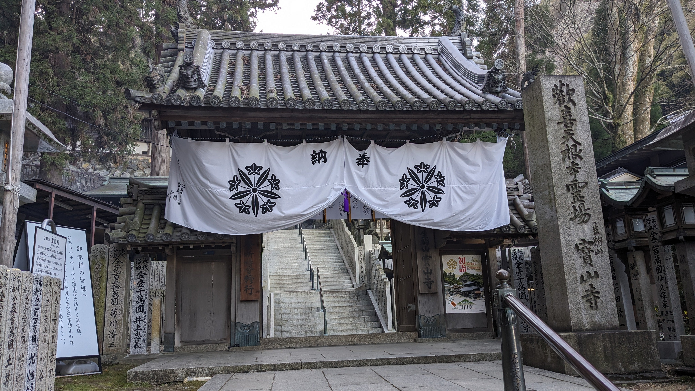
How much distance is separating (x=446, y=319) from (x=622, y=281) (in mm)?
4163

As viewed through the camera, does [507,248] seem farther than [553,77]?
Yes

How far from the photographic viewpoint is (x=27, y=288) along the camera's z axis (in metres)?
4.93

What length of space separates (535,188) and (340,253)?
49.4 ft

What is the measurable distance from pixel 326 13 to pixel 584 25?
1453cm

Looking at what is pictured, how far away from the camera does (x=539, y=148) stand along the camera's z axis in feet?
24.9

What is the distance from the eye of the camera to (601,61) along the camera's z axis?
69.5ft

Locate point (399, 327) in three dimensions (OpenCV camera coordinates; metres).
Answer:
(1.33, 3.39, 12.10)

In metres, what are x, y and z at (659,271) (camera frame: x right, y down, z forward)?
(6.44, 1.57, 9.70)

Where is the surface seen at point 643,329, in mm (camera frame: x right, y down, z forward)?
(5993, 2721, 9531)

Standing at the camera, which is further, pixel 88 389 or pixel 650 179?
pixel 650 179

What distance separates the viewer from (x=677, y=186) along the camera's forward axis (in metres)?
8.11

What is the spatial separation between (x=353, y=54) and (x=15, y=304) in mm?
10526

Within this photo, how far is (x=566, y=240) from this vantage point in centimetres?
691

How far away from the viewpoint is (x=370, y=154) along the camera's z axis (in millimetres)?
10219

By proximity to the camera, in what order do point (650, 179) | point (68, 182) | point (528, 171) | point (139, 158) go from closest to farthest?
point (650, 179), point (528, 171), point (68, 182), point (139, 158)

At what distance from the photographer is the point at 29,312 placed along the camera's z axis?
4.95m

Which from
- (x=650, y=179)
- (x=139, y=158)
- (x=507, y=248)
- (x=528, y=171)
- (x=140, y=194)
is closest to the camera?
(x=650, y=179)

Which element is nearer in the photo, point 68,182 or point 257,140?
point 257,140

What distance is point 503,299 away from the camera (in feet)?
16.2

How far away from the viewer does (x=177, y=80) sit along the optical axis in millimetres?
9070

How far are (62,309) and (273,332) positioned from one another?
20.4 ft

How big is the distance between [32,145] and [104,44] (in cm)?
1159
